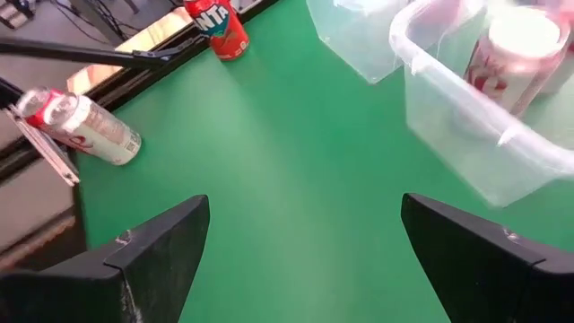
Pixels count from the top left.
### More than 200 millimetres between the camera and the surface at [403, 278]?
yes

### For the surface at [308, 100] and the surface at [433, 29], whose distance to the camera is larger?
the surface at [308, 100]

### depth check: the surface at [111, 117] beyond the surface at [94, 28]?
no

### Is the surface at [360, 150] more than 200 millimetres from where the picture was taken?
yes

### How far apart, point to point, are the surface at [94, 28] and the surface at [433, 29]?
1845 millimetres

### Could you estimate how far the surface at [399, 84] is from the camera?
400 millimetres

